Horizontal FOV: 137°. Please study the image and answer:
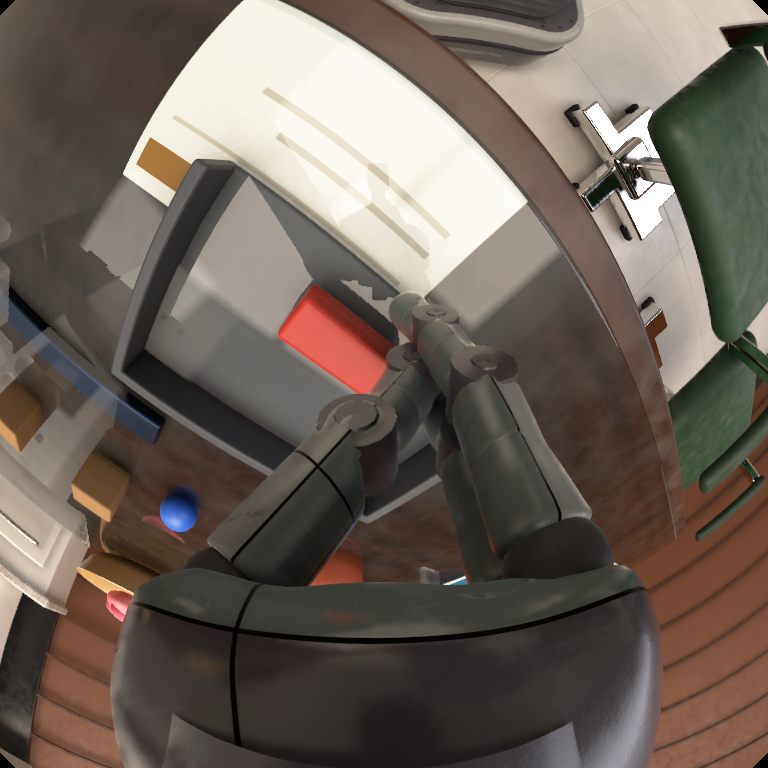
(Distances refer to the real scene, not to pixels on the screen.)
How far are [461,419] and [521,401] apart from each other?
14mm

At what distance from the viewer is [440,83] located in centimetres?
9.8

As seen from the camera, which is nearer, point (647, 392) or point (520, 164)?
point (520, 164)

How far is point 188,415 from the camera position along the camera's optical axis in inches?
6.30

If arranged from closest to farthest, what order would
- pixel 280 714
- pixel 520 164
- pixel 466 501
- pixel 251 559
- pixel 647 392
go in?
1. pixel 280 714
2. pixel 251 559
3. pixel 466 501
4. pixel 520 164
5. pixel 647 392

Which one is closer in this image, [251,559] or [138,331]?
[251,559]

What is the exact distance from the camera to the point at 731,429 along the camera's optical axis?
0.561 m

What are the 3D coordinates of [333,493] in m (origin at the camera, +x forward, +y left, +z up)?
(0.062, 0.010, -0.022)

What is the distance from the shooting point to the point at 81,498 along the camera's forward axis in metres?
0.199

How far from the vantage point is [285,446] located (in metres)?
0.203

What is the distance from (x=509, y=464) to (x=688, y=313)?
1636mm

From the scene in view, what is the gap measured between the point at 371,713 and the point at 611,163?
108.5 centimetres

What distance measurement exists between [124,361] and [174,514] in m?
0.178

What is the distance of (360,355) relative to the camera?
138 mm

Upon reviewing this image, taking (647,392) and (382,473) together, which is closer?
(382,473)

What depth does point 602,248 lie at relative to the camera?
142 mm

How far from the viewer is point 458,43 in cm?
42.0

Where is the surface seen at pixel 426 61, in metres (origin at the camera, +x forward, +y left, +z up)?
(0.091, -0.019, 0.145)

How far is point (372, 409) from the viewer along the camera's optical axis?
7.8 cm

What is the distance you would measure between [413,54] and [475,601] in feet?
0.602

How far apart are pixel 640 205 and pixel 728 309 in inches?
19.97

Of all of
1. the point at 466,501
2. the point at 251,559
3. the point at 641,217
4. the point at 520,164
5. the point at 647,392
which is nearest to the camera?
the point at 251,559

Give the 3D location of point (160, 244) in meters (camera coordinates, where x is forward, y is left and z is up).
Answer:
(0.103, 0.093, 0.058)
